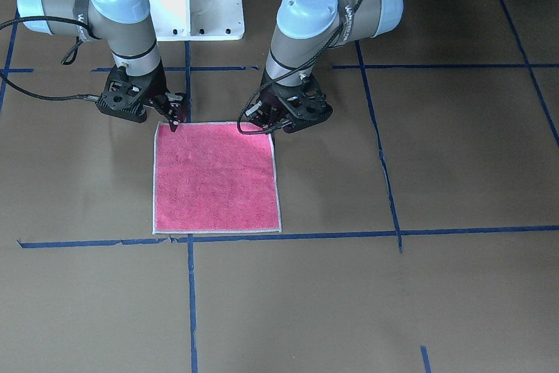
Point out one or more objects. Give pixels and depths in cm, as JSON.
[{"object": "pink towel white edge", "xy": [210, 177], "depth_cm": 89.3}]
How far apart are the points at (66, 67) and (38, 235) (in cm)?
38.1
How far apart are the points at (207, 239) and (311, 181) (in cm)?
24.1
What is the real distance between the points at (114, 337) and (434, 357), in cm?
55.1
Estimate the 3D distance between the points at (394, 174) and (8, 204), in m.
0.768
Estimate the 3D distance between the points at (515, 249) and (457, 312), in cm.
18.3
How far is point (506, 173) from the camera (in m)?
0.924
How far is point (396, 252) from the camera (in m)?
0.843
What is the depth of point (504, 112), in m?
0.988
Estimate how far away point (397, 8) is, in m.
0.654
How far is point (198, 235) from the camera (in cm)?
83.6
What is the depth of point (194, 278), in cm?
80.7
